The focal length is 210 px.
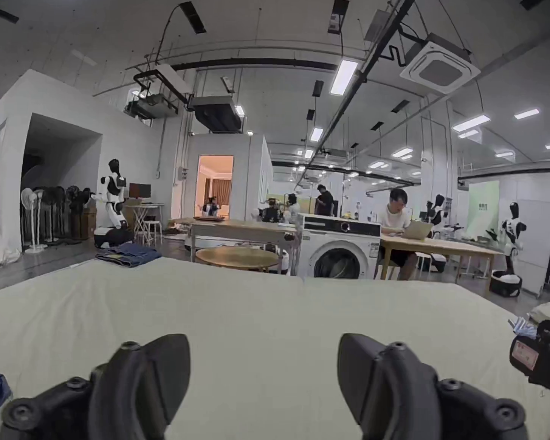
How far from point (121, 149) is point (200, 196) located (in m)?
3.028

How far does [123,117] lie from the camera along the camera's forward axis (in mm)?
4085

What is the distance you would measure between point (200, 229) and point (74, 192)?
3859 mm

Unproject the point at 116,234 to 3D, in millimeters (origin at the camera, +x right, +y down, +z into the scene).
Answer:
(-2550, 185, 2862)

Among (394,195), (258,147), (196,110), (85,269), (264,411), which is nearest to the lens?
(264,411)

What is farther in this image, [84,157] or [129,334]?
[84,157]

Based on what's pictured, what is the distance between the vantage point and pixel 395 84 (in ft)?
17.334

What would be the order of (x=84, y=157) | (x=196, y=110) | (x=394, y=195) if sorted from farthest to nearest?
(x=196, y=110) > (x=84, y=157) > (x=394, y=195)

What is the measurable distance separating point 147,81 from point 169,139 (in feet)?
6.145

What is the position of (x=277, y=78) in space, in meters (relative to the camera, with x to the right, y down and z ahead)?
(0.140, -4.629, 6.084)

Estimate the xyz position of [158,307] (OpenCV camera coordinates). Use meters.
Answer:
(-0.319, 0.237, 0.498)

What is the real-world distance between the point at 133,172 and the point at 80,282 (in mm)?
5372

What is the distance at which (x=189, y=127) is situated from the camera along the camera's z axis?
6013mm

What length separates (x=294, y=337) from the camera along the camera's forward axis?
0.462m

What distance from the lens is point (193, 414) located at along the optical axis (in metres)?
0.205

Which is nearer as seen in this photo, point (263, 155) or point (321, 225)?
point (321, 225)

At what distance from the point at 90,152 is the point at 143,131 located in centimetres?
173.8

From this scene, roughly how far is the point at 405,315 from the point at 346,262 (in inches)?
35.72

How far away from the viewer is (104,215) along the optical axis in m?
3.799

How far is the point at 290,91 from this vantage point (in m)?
6.850

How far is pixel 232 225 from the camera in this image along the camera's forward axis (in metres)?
1.528

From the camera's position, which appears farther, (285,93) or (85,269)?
(285,93)

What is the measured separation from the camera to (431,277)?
10.522 feet
